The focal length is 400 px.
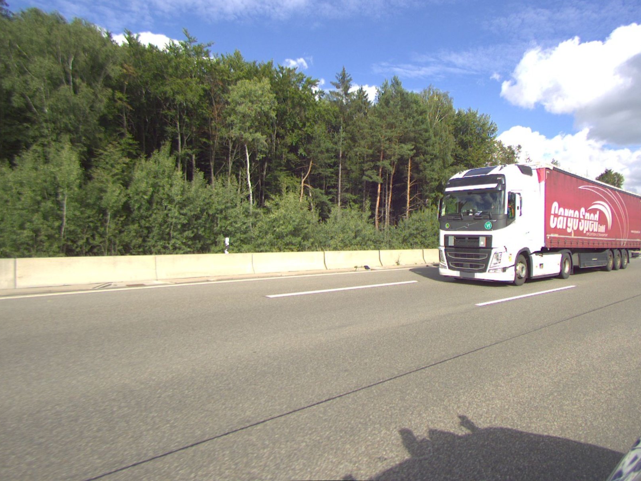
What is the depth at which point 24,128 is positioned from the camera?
3269cm

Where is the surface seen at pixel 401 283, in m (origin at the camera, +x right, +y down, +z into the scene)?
(2.55, 1.31, 12.39)

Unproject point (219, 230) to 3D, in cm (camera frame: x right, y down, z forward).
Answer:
(-855, -80, 3427)

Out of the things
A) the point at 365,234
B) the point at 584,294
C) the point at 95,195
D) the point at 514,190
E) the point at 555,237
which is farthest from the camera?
the point at 365,234

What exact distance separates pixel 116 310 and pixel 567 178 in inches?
593

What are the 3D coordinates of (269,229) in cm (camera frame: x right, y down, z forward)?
(-440, -97, 3499)

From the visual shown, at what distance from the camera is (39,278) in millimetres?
11116

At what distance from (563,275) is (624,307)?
7.18m

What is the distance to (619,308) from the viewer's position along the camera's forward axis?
8072 millimetres

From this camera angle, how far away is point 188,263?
13.7m

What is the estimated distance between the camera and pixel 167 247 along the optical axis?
30084 mm

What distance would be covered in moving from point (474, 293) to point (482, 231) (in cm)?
283

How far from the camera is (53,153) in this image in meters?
30.6

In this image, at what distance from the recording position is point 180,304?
857 cm

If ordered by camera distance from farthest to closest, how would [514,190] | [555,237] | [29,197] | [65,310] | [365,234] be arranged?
[365,234], [29,197], [555,237], [514,190], [65,310]

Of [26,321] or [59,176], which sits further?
[59,176]

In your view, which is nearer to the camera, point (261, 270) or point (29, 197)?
point (261, 270)

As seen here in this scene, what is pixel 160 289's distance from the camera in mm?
10986

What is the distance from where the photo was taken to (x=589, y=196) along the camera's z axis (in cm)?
1607

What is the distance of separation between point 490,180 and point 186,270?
34.0 ft

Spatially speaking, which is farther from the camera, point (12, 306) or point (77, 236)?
point (77, 236)

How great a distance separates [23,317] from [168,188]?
23.2m

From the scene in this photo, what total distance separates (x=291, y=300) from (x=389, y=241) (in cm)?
3786
